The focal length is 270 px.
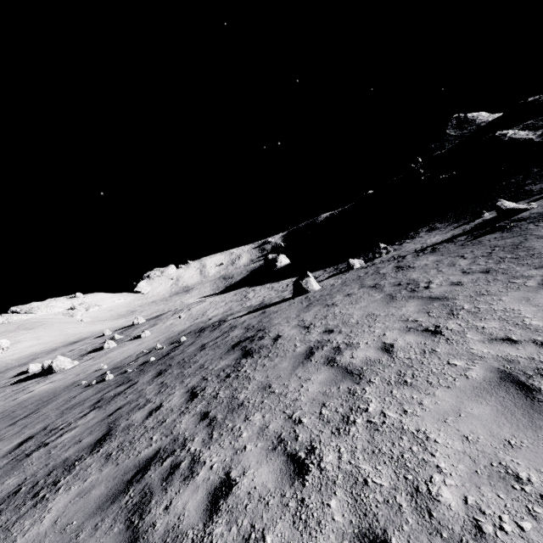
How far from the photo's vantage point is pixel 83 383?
1420 centimetres

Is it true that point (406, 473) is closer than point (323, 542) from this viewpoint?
No

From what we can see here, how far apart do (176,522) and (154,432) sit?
2785 mm

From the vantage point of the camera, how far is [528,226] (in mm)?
11258

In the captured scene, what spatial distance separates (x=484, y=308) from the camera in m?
6.11

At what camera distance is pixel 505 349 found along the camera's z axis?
4441mm

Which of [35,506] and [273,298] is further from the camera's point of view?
[273,298]

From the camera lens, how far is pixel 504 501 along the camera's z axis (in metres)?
2.37

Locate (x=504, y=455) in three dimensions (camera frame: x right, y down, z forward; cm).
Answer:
(238, 187, 277)

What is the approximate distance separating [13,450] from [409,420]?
415 inches

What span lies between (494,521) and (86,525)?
487 centimetres

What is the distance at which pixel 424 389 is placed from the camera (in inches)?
162

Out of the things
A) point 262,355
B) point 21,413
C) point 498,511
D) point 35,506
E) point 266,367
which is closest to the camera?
point 498,511

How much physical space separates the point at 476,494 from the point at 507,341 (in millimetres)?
3163

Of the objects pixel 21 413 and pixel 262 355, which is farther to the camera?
pixel 21 413

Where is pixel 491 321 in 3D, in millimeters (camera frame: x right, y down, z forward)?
(4432, 1016, 5465)

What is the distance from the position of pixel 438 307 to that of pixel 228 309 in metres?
23.5

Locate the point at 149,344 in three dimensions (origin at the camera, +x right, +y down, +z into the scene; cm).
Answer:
(-919, 554, 2048)

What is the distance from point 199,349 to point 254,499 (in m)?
9.41

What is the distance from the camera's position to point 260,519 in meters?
2.94

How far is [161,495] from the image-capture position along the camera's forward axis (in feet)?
12.6

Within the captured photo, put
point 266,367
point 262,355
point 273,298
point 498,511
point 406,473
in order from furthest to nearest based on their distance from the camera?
point 273,298
point 262,355
point 266,367
point 406,473
point 498,511

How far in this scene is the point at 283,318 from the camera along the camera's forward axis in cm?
1180
